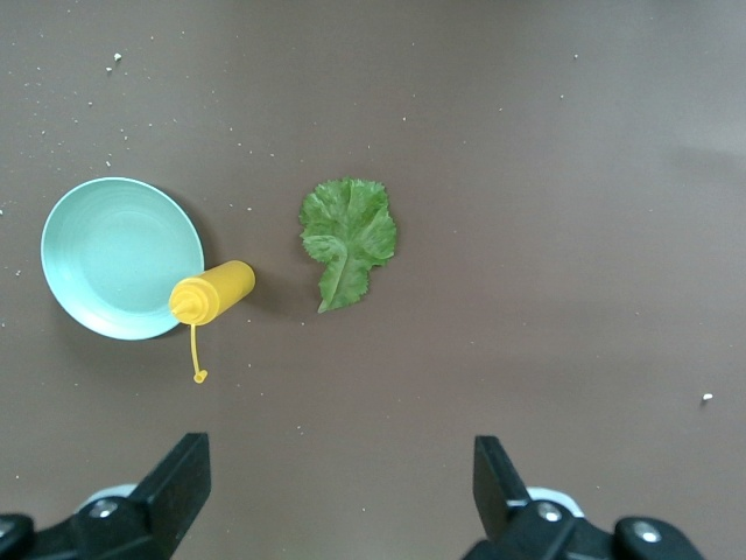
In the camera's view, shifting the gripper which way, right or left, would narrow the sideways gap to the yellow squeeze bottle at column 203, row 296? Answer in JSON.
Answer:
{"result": "left"}
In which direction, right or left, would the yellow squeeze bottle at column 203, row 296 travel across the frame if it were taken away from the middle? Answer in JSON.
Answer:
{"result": "left"}
